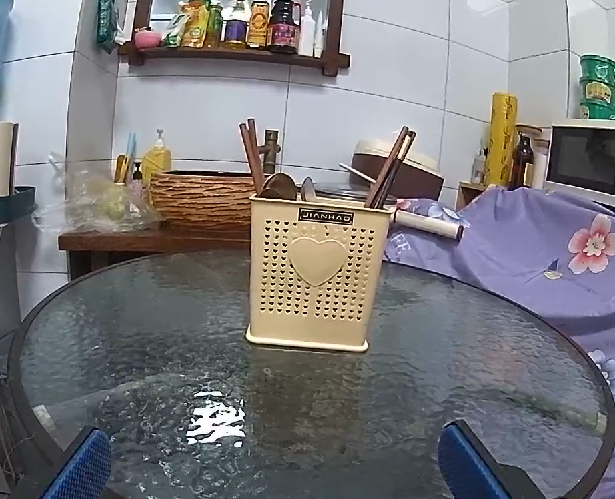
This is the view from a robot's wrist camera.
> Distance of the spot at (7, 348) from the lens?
Estimated at 0.785 meters.
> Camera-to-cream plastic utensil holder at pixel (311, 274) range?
I'd say 0.413 meters.
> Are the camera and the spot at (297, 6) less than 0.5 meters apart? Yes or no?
no
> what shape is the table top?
round
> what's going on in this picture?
a cream utensil holder with chopsticks and spoons stands on a round glass table, with a basin, bottles and a purple cloth behind it.
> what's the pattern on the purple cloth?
flowers
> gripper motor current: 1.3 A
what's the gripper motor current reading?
1.3 A
